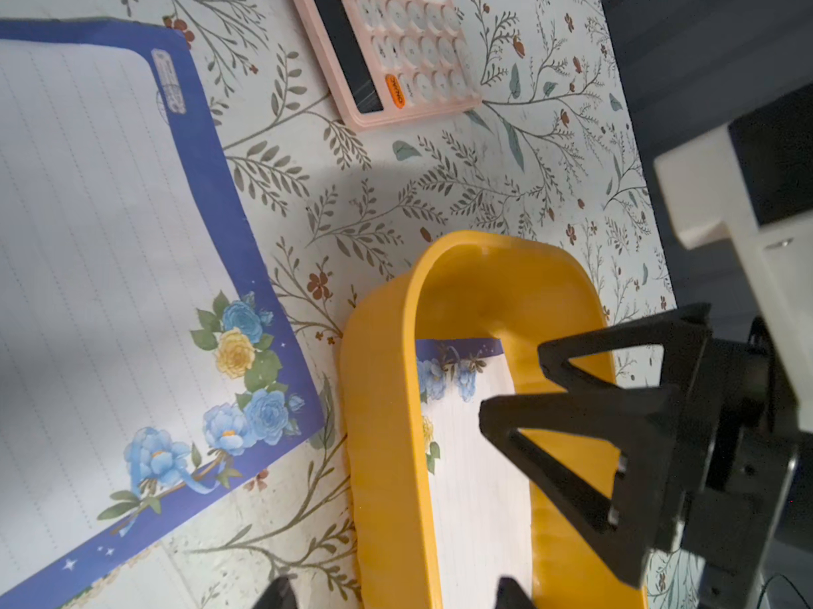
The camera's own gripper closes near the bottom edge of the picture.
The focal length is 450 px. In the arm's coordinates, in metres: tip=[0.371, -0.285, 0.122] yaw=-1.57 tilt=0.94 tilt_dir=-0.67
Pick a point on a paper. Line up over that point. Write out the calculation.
Paper: pixel (66, 326)
Where the gripper would land: (216, 534)
Offset right in the picture: about -0.056 m
Offset up in the picture: about 0.067 m
Picture right, in the arm's axes = (cos(yaw), sin(yaw)) = (cos(-1.57), sin(-1.57)) = (0.001, -1.000)
Picture up, in the arm's axes = (-sin(yaw), cos(yaw)) = (1.000, 0.001)
Move = offset right * picture right + offset up * picture up = -0.056 * (0.001, -1.000) + 0.067 * (1.000, 0.001) = (0.067, 0.056) m
New position = tip + move = (0.371, -0.285) + (0.067, 0.056) = (0.438, -0.229) m
Length of the move = sqrt(0.067^2 + 0.056^2) = 0.087 m
Lined up already (within 0.02 m)? 0.087 >= 0.02, so no
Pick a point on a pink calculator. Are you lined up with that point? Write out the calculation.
Pink calculator: pixel (376, 5)
Where the gripper would land: (216, 534)
Offset right in the picture: about 0.056 m
Offset up in the picture: about 0.249 m
Picture right, in the arm's axes = (cos(yaw), sin(yaw)) = (cos(-1.57), sin(-1.57)) = (0.001, -1.000)
Picture up, in the arm's axes = (-sin(yaw), cos(yaw)) = (1.000, 0.001)
Move = offset right * picture right + offset up * picture up = 0.056 * (0.001, -1.000) + 0.249 * (1.000, 0.001) = (0.249, -0.056) m
New position = tip + move = (0.371, -0.285) + (0.249, -0.056) = (0.620, -0.341) m
Length of the move = sqrt(0.249^2 + (-0.056)^2) = 0.255 m
Lined up (within 0.02 m)? 0.255 >= 0.02, so no
